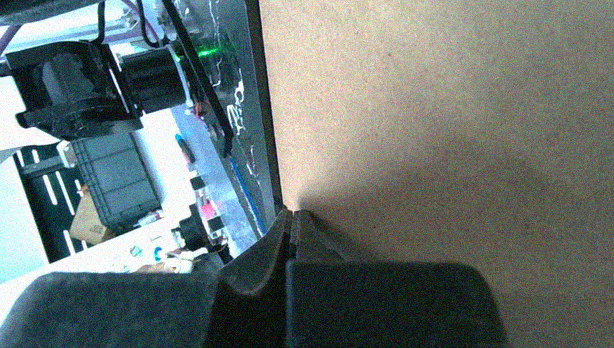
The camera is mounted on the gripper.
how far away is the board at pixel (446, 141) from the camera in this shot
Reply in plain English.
The depth of the board at pixel (446, 141) is 6 centimetres.
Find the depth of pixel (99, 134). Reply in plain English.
The camera is separated from pixel (99, 134) by 33 centimetres.
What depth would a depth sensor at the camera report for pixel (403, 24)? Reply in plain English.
Pixel (403, 24) appears at a camera distance of 6 centimetres.
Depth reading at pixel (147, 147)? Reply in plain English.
The camera sees pixel (147, 147) at a depth of 215 centimetres.
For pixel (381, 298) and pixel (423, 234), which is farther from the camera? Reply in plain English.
Comparing how far pixel (381, 298) and pixel (423, 234) are from the camera, the farther is pixel (423, 234).
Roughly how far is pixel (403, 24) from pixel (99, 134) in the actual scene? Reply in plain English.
Pixel (403, 24) and pixel (99, 134) are 35 centimetres apart.
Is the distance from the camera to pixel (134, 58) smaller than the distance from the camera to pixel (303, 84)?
no
